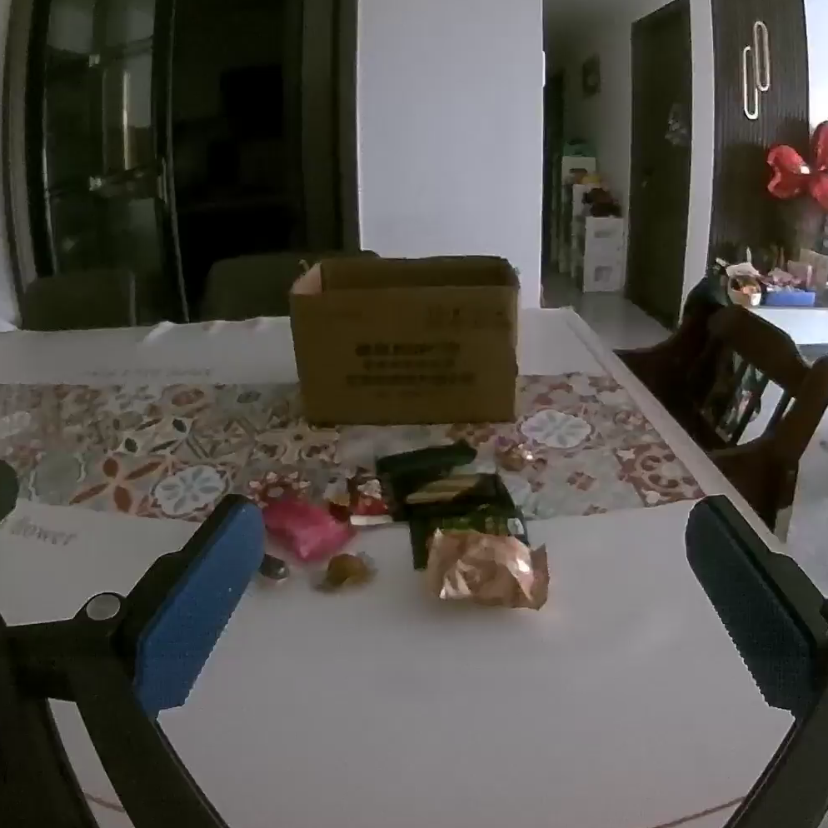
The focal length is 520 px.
If this image were split down the middle into two tiles, which tile would hold the part of the patterned tile-print cloth at (160,453), left or right?
left
To move the patterned tile-print cloth at (160,453) closer to the middle of the picture, which way would it have to go, left or right?
right
